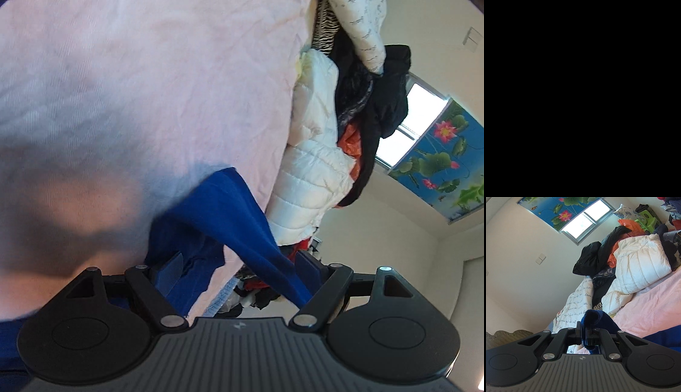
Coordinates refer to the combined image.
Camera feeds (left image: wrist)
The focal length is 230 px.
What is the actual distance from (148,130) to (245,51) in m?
0.118

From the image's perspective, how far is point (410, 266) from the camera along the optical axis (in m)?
2.176

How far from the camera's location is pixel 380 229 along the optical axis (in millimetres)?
2378

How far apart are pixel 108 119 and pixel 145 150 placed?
3.3 cm

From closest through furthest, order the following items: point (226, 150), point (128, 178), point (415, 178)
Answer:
point (128, 178) < point (226, 150) < point (415, 178)

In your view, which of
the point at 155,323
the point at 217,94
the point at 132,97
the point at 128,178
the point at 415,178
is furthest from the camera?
the point at 415,178

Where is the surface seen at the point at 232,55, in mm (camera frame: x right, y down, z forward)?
(-4, -115, 152)

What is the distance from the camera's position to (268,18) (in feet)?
0.506

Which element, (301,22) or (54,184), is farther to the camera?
(301,22)

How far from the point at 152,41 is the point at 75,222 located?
0.307 ft

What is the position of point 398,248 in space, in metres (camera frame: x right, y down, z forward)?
(1.971, 0.577, 2.275)

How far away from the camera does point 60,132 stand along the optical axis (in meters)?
0.062

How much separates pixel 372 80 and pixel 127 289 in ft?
2.356

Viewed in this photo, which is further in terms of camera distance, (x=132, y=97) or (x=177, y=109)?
(x=177, y=109)

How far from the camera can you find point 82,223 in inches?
3.69

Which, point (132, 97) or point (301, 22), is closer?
point (132, 97)

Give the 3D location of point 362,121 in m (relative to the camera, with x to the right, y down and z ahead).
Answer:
(0.367, -0.240, 0.578)

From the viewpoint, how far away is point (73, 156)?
2.88 inches

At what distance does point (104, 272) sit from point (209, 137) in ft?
0.423

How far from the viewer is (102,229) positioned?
10.9cm

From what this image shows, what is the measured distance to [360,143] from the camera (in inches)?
23.46

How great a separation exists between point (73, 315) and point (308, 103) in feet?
1.351

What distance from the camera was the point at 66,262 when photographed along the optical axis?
0.093m
